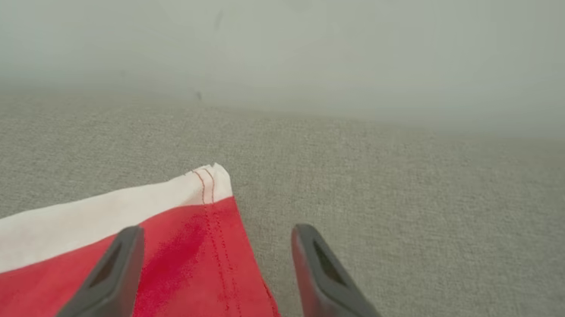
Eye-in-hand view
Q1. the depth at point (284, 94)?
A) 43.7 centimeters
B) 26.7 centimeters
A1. A

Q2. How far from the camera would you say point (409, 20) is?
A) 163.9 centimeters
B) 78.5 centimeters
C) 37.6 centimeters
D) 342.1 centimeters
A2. C

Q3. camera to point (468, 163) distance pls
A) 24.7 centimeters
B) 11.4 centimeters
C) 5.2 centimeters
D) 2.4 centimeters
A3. A

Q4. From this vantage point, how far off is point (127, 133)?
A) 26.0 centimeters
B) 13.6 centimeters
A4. A

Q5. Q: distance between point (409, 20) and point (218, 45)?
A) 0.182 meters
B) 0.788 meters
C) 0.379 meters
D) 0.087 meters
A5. A

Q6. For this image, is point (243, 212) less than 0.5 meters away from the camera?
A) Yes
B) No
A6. A

